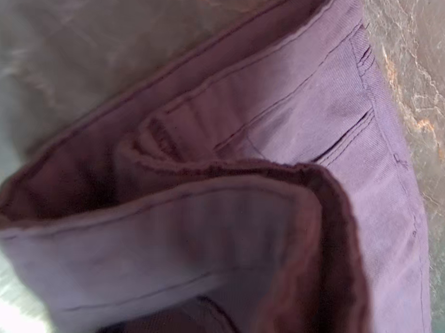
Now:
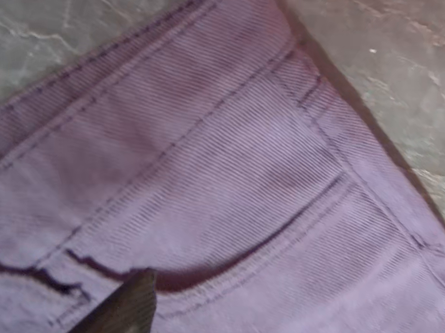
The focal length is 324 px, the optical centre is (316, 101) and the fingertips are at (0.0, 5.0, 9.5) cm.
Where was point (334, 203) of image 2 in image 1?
[361, 130]
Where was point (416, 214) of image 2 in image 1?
[399, 140]
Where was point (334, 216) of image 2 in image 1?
[359, 139]
